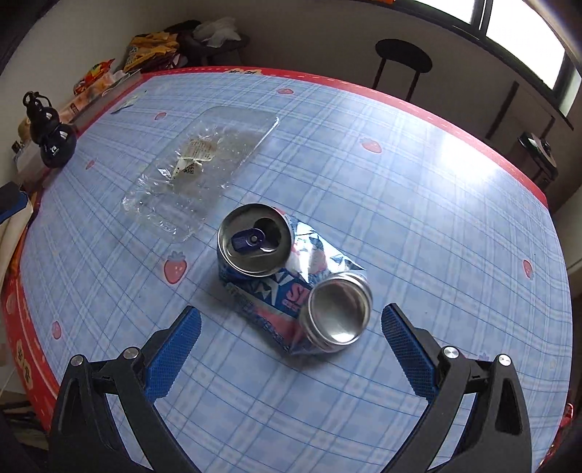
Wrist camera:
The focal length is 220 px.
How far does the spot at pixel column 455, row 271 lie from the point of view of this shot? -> ~0.167 meters
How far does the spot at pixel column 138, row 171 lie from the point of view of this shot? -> ~0.240 meters
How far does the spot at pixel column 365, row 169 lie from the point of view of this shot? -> ~0.222 meters
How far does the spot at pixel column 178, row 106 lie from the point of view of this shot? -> ~0.313 meters
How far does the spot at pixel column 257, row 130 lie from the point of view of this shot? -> ~0.254 meters
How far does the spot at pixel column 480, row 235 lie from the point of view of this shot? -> ~0.181 meters
